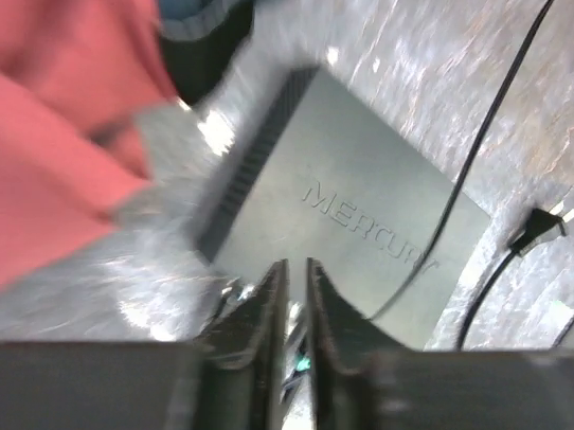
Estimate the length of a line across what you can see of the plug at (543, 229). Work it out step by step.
Physical size ≈ 2.8 cm
Edges: (534, 209), (549, 241)
Apparent size = √((549 − 534)² + (241 − 209)²) = 35 px
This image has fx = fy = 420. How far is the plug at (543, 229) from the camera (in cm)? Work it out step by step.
Depth = focal length × physical size / apparent size = 420 × 2.8 / 35 = 33.6 cm
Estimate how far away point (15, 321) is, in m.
0.164
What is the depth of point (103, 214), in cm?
15.5
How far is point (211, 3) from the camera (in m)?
0.147
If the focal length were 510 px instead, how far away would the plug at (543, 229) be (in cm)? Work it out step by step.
Depth = focal length × physical size / apparent size = 510 × 2.8 / 35 = 40.8 cm
